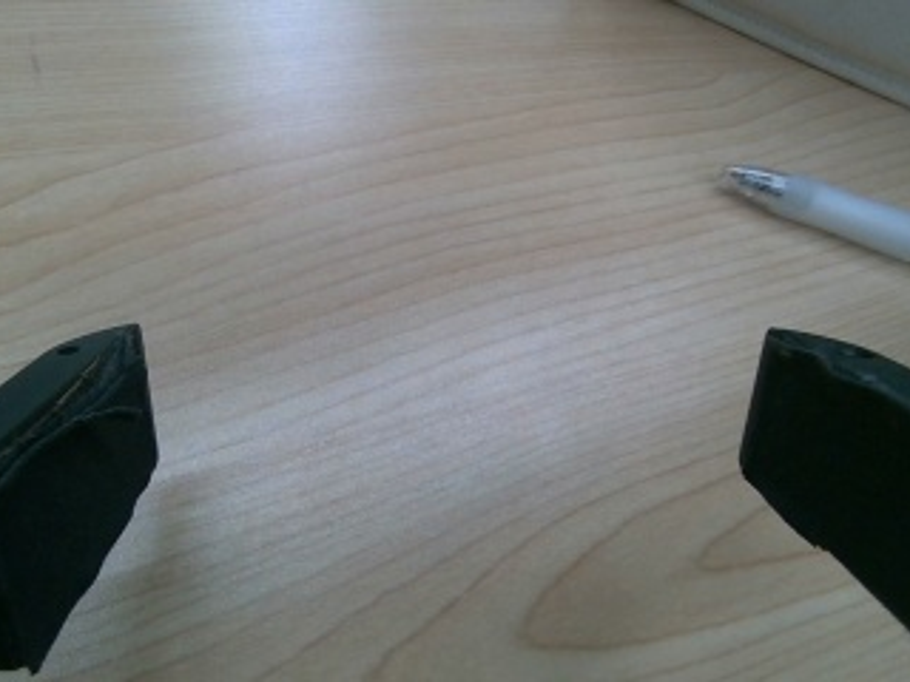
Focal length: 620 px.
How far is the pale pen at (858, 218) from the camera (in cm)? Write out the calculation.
Actual size: about 1.2 cm
Edge pixels: (850, 240), (866, 197)
Size in pixels = sqrt((866 - 850)^2 + (240 - 197)^2) = 46 px
Distance = focal length * actual size / size in pixels = 620 * 1.2 / 46 = 16.2 cm
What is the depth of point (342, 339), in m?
0.133
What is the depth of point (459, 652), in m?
0.106
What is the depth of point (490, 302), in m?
0.143
